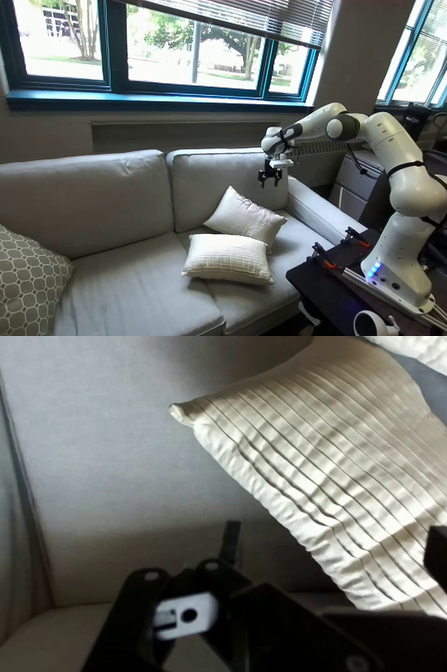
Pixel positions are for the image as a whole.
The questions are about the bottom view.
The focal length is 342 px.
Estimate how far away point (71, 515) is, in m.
0.48
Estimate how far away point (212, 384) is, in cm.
46.7
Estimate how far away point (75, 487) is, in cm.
48.1
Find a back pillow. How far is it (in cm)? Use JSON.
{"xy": [327, 457], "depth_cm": 31.4}
